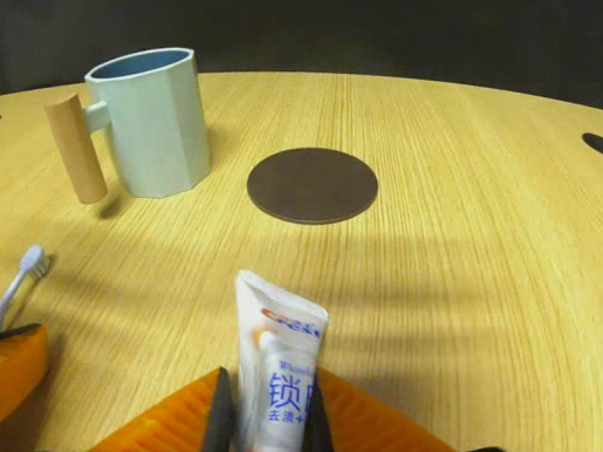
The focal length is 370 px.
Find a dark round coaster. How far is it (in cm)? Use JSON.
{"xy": [313, 184], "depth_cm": 24.0}
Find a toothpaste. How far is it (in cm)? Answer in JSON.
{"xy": [282, 322], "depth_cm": 14.0}
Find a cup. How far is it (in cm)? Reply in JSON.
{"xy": [142, 84], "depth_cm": 18.6}
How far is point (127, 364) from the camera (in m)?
0.149
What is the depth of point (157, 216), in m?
0.230
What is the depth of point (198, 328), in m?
0.164
